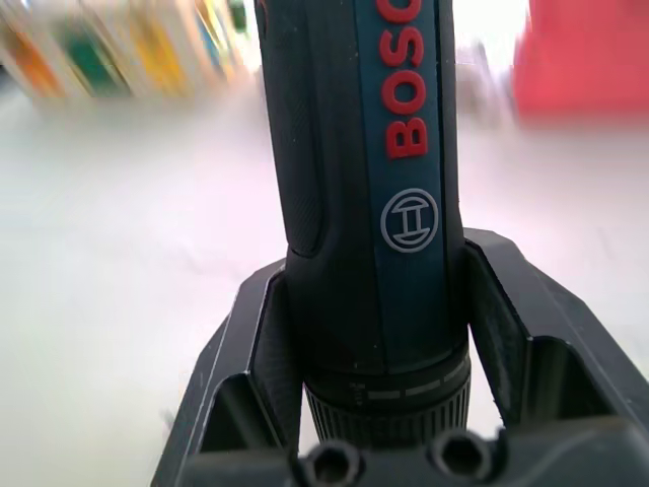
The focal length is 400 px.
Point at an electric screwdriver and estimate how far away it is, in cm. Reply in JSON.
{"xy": [359, 73], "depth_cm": 6.1}
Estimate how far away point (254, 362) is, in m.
0.06
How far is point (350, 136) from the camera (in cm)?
6.4
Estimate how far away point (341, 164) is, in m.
0.07
